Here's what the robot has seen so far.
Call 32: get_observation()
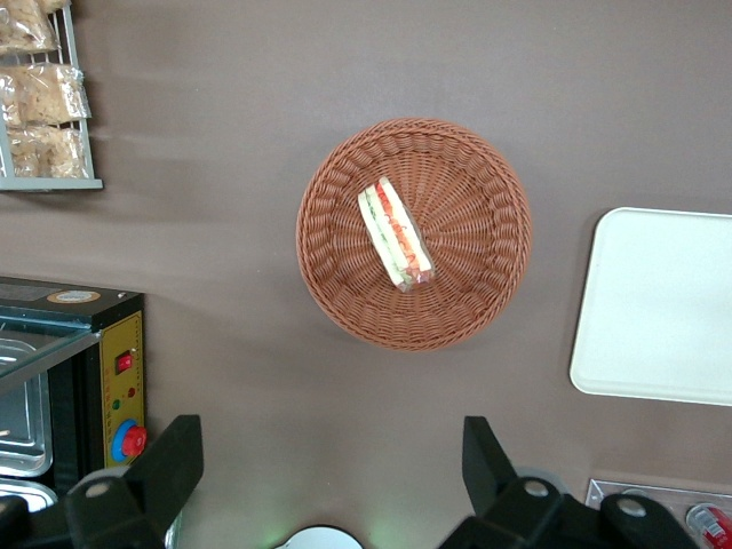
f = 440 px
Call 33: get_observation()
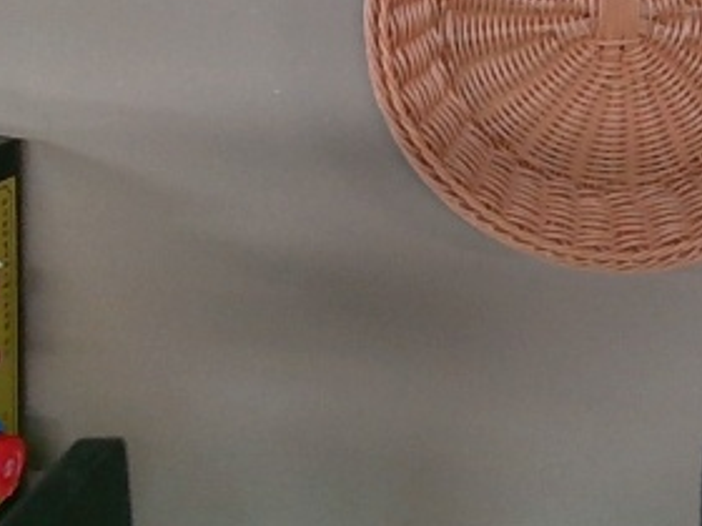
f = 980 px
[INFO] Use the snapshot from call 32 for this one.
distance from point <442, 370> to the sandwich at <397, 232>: 9.5 in
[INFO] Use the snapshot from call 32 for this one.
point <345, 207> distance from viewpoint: 23.3 in
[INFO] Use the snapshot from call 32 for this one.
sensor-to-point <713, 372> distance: 24.4 in
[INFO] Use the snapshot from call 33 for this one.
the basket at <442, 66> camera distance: 22.9 in
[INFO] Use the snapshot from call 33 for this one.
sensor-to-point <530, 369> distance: 25.9 in
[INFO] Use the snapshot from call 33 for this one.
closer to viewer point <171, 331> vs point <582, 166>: point <582, 166>
